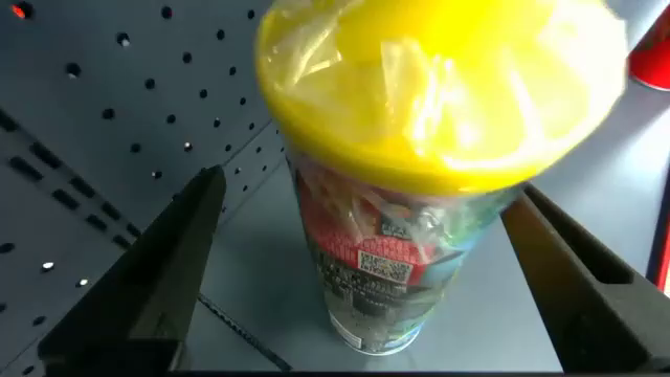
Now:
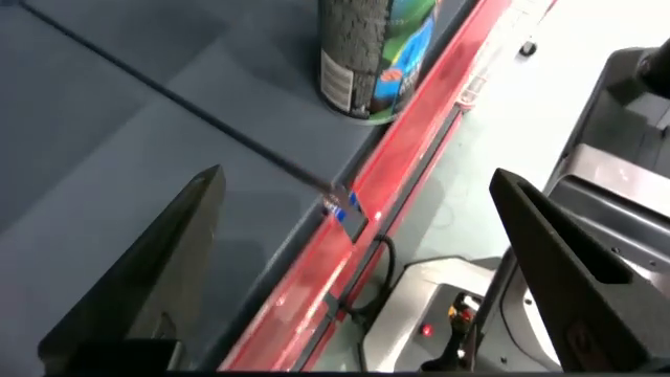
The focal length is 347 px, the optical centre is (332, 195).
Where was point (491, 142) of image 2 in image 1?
hidden
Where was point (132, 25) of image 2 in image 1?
[292, 311]
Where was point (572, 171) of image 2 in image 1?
out of view
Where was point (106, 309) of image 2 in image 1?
on the gripper
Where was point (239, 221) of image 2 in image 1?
out of view
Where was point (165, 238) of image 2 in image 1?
on the gripper
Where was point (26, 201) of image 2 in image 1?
out of view
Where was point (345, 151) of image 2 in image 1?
out of view
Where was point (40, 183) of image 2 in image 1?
out of view
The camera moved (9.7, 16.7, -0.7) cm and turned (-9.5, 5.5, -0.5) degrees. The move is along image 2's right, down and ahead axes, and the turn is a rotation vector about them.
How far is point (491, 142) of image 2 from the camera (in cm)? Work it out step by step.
Same point in image 1: hidden, so can't triangulate
Depth by eye: about 128.4 cm
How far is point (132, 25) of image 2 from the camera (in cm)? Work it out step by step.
Same point in image 1: (292, 311)
Lens distortion: small
Corrected for the turn = (292, 311) rotated by (9.5, -5.5, 0.5) degrees = (259, 251)
Shift in y = 251 - 25 = 226 px
Pixels from centre = 251 - 195 = 56 px
Depth = (focal length * move down - pixels from centre * move ahead) / shift = (347 * 16.7 - 56 * (-0.7)) / 226 = (5794.9 - (-39.2)) / 226 = 5834.1 / 226 = 25.8 cm
